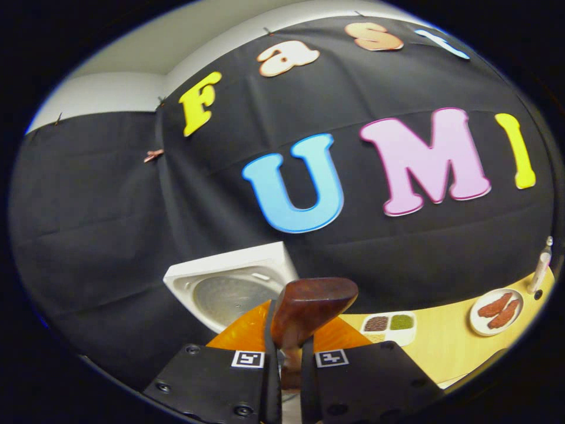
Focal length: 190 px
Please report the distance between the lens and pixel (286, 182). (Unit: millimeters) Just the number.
611
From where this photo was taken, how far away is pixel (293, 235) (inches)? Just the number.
25.3
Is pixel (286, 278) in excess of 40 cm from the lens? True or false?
false
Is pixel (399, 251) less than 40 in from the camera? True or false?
true
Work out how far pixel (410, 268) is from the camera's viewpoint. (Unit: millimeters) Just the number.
476
